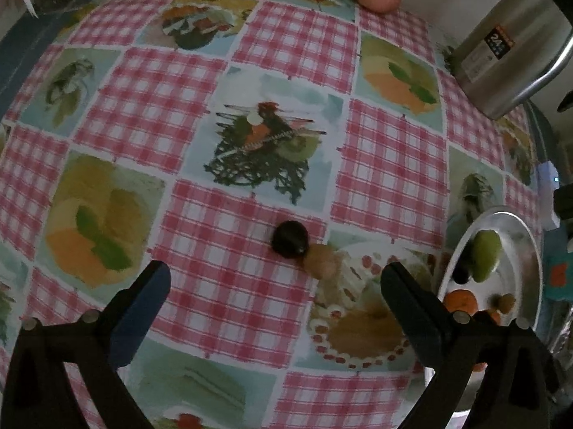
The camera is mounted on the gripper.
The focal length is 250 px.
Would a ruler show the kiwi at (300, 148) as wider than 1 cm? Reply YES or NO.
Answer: YES.
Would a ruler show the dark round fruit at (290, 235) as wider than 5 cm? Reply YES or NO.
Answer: NO.
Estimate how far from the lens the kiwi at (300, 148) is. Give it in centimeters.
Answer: Close to 20.7 cm.
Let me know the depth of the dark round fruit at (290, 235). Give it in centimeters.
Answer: It's about 16.9 cm away.
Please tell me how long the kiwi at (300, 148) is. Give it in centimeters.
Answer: Approximately 3.4 cm.
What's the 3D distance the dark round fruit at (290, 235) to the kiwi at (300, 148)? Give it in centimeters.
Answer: About 7.6 cm.
